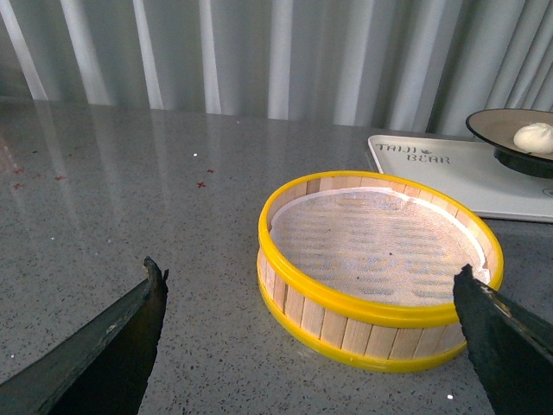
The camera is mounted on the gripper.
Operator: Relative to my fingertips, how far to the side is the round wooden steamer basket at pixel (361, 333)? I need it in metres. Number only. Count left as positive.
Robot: -0.053
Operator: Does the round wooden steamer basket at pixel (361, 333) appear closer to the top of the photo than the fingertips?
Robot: no
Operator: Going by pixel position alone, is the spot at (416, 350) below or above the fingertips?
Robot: below
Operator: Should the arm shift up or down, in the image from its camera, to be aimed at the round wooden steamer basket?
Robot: down
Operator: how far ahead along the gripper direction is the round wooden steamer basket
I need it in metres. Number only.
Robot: 0.094
